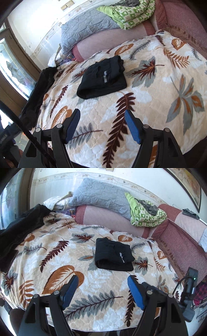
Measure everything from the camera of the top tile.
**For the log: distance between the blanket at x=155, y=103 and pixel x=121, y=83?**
My estimate is 0.121 m.

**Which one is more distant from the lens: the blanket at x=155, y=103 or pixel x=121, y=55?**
Pixel x=121, y=55 lies farther out.

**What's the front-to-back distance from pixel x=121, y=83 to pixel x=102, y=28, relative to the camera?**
by 0.255 m

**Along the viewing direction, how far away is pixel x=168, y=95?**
Close to 0.152 m.

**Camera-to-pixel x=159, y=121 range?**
Looks like 0.133 m.

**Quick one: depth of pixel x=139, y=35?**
Around 0.476 m.

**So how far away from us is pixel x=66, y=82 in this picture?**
Looks like 0.510 m.

